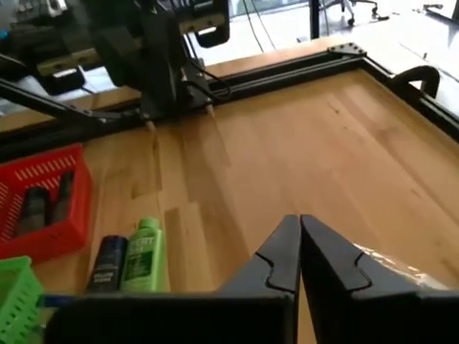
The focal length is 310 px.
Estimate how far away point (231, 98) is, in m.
0.57
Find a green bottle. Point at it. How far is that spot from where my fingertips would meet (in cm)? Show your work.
Where the fingertips would meet: at (304, 224), depth ≈ 10.9 cm
Green bottle: at (145, 268), depth ≈ 30.9 cm
Ahead = object depth − fingertip depth = 30.9 − 10.9 = 20.0 cm
Right of the fingertips ≈ -13.9 cm
Down from the fingertips ≈ 8.0 cm
Distance = √(ahead² + right² + down²) = √(20.0² + (-13.9)² + 8.0²) = 25.6 cm
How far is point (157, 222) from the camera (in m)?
0.36
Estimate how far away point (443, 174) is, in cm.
38.9
